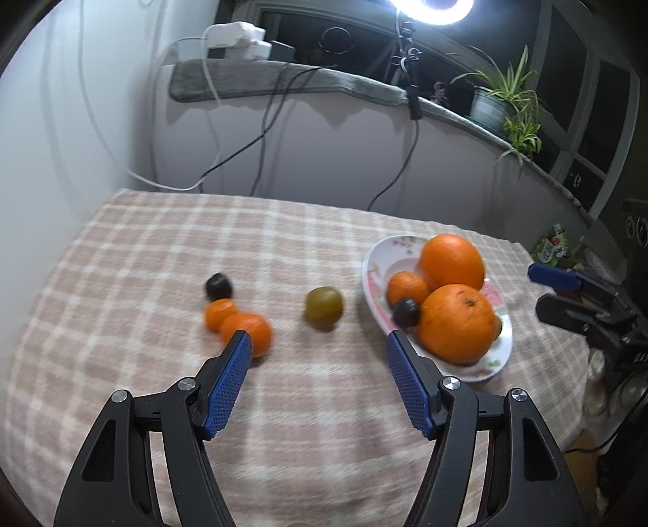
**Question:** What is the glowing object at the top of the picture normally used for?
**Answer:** It is normally used to give light.

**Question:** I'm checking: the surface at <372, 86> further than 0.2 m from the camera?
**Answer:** Yes.

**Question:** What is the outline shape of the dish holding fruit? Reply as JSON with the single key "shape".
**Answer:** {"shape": "round"}

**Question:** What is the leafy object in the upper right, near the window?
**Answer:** It is a potted plant with long, narrow green leaves.

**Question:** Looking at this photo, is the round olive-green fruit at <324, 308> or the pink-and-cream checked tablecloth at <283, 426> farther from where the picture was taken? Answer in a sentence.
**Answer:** The round olive-green fruit is the more distant one.

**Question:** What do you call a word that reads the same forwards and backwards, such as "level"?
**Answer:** It is called a palindrome.

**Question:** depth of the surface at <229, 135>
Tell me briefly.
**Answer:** About 0.397 m.

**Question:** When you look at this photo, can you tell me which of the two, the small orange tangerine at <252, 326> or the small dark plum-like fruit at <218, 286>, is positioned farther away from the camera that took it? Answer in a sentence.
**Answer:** I think the small dark plum-like fruit.

